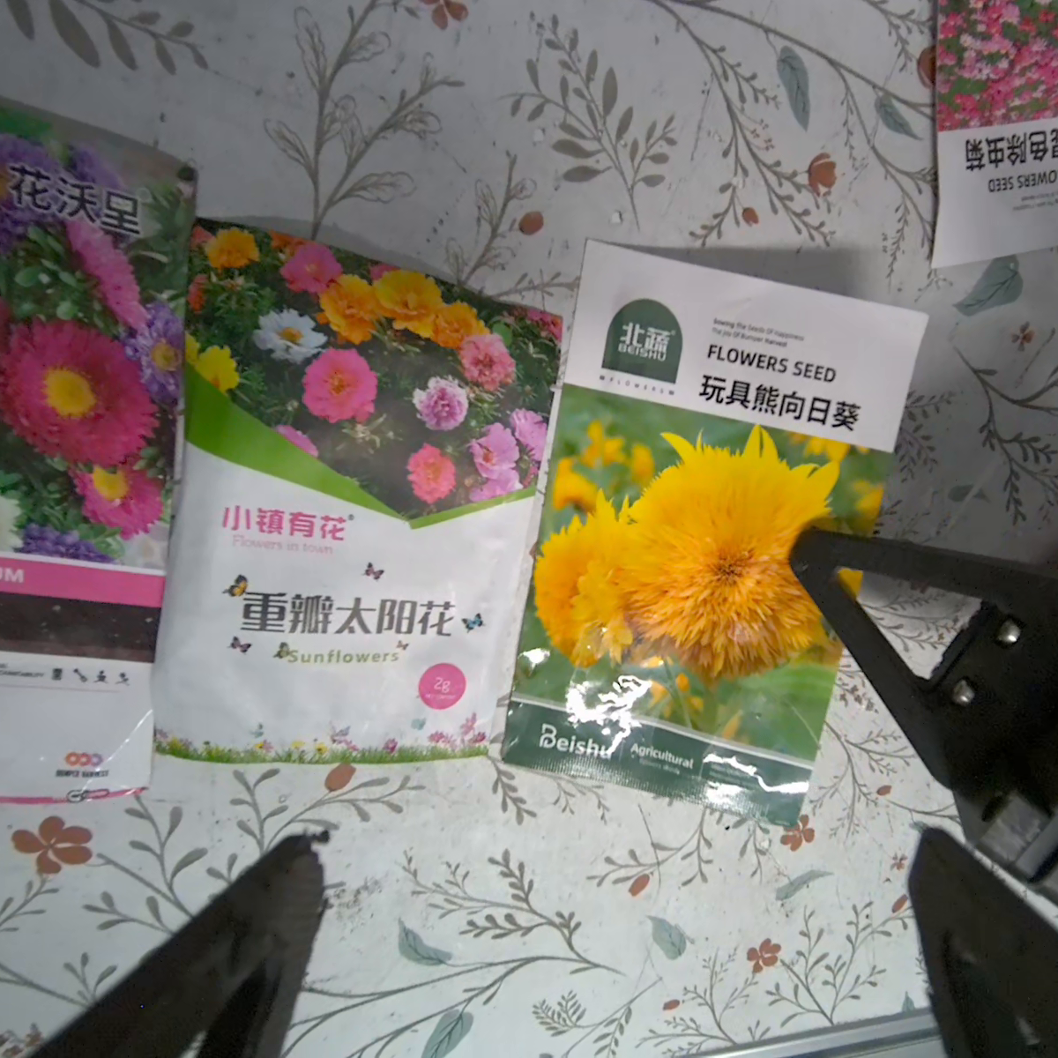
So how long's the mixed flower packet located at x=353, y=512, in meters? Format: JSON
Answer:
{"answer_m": 0.148}
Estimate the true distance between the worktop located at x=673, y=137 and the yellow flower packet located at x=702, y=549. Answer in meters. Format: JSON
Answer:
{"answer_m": 0.125}
